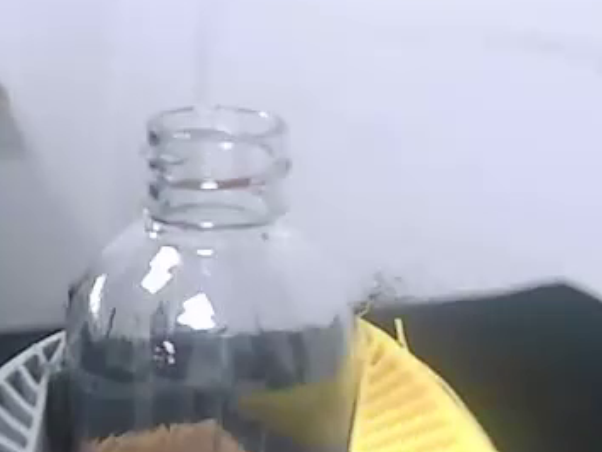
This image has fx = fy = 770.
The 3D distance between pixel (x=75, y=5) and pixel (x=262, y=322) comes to 170.2 centimetres.
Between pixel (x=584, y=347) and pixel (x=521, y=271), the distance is 18.5 centimetres.
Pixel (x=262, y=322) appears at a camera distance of 10.1 centimetres.
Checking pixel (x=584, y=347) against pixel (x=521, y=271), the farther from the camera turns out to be pixel (x=521, y=271).
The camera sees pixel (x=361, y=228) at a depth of 105.8 centimetres.
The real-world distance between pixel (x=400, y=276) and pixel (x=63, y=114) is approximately 102.9 centimetres.
